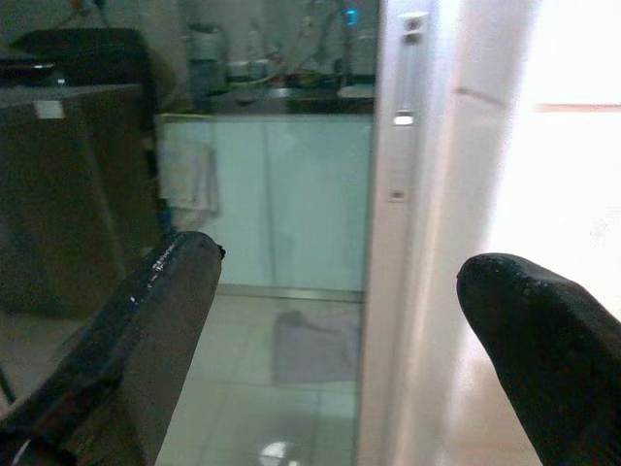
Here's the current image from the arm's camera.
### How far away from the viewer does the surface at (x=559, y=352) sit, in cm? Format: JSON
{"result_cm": 6.7}

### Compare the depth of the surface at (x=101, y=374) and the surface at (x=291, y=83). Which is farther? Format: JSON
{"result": "surface at (x=291, y=83)"}

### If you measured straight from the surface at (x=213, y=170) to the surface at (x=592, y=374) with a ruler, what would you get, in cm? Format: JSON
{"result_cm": 114.9}

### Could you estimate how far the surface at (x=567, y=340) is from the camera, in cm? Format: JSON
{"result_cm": 6.7}

